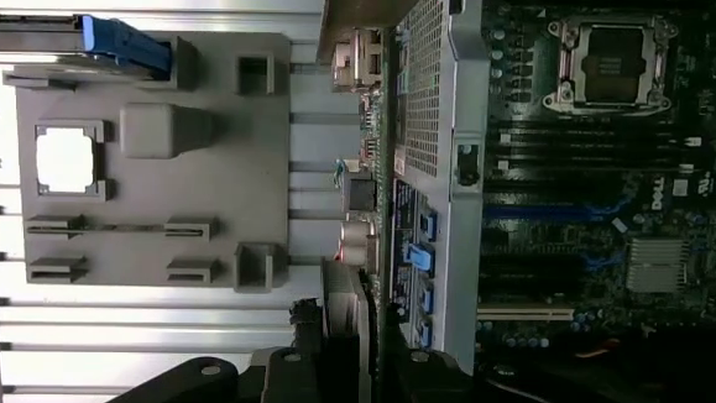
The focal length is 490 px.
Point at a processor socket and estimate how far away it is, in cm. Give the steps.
Position in the image: (612, 56)
Opposite edges: (559, 66), (665, 66)
Span in pixels = 665 − 559 = 106 px
Real span ≈ 8.4 cm
Depth = focal length × real span ÷ span in pixels = 490 × 8.4 ÷ 106 = 38.8 cm
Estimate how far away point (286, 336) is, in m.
0.42
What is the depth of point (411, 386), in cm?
9.7
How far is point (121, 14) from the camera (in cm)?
38.6
